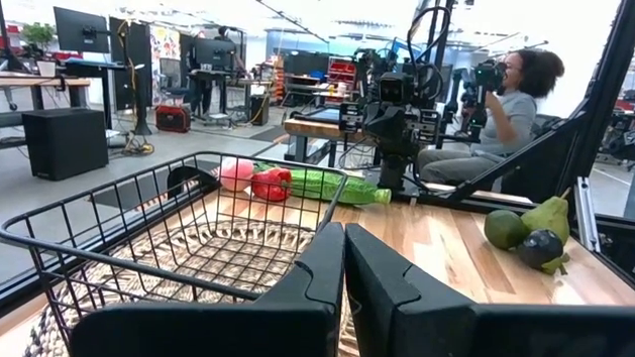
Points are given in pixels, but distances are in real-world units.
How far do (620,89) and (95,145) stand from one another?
12.211ft

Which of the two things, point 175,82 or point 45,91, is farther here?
point 175,82

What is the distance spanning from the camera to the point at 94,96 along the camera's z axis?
4024mm

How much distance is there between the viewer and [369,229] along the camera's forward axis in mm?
583

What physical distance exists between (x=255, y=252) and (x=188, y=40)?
549.1 cm

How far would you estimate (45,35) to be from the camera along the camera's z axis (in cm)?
339.8

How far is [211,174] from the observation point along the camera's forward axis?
26.80 inches

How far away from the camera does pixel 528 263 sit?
48.8 cm

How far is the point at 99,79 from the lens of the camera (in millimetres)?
3945

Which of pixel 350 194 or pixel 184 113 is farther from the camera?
pixel 184 113

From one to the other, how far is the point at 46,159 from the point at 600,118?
3593 millimetres

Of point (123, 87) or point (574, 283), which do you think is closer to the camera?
point (574, 283)

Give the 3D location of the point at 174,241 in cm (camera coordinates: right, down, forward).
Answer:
(-21.2, 9.3, 48.2)

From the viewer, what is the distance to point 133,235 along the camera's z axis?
46.7 cm

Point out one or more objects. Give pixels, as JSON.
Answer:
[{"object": "seated person", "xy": [504, 104]}]

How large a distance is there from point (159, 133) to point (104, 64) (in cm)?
124.3

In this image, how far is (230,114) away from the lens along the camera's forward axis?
565.3 cm

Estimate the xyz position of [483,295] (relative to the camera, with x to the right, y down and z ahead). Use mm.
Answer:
(218, 155, 424)
